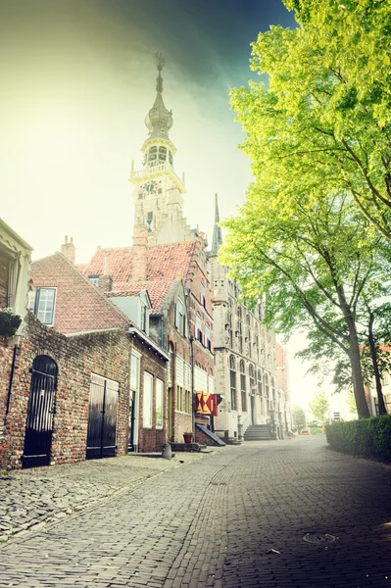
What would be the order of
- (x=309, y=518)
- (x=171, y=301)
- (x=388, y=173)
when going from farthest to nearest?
1. (x=171, y=301)
2. (x=388, y=173)
3. (x=309, y=518)

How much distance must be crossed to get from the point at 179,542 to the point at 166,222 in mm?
35303

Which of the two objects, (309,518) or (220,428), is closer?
(309,518)

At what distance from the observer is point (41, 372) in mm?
9922

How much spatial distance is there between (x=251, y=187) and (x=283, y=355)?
6569cm

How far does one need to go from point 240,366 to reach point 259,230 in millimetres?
29365

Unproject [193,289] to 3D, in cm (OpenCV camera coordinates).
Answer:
(-13, -30, 2861)

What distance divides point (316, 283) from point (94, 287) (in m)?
9.98

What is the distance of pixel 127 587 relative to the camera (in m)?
3.54

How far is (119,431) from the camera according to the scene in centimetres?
1469

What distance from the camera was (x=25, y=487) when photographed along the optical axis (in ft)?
23.6

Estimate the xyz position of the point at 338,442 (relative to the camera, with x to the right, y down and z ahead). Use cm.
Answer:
(694, 721, 2056)

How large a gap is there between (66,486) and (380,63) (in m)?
9.19

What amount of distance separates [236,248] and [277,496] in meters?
11.4

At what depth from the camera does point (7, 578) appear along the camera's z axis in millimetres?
3633

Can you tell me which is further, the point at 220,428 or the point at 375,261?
the point at 220,428

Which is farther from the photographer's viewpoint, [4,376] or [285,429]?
[285,429]

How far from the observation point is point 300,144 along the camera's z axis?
37.8ft

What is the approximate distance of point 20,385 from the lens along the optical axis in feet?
29.7

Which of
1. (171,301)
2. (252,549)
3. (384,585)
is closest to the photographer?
(384,585)

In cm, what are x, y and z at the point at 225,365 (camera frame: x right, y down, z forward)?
(281, 656, 3912)

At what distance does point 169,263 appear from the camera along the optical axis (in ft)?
93.8

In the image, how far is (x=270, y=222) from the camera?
16.6 meters
